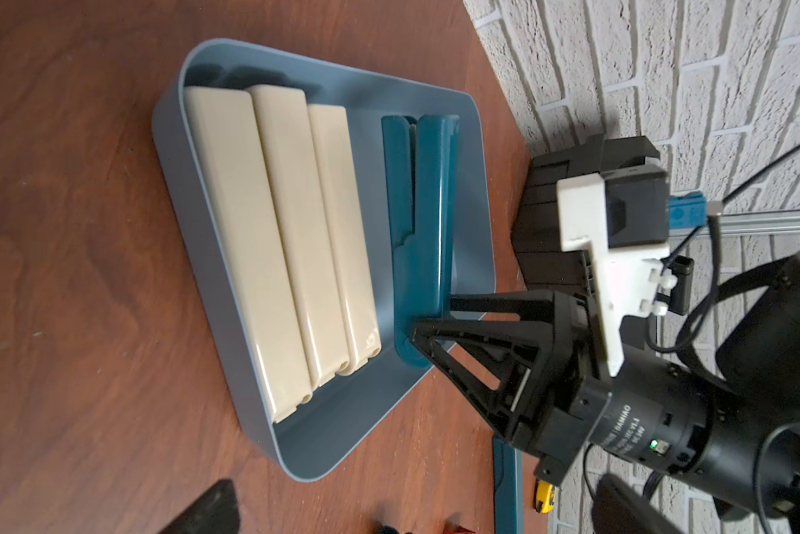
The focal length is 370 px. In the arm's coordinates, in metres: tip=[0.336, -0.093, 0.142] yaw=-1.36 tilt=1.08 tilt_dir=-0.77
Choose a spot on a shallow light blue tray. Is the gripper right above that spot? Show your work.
Shallow light blue tray: pixel (317, 435)
Going straight down, the gripper lands at: (177, 405)
Error right in the picture: about 0.066 m
Error up in the picture: about -0.027 m
Picture right, in the arm's axes = (cos(yaw), sin(yaw)) = (cos(-1.36), sin(-1.36)) = (0.209, -0.978)
Picture up, in the arm's axes = (-sin(yaw), cos(yaw)) = (0.978, 0.209)
Move = error right * picture right + error up * picture up = 0.066 * (0.209, -0.978) + (-0.027) * (0.978, 0.209) = (-0.013, -0.070) m
New position = tip + move = (0.336, -0.093) + (-0.013, -0.070) = (0.323, -0.163) m
Distance to move = sqrt((-0.013)^2 + (-0.070)^2) = 0.071 m
Lined up (within 0.02 m)? 0.071 >= 0.02, so no
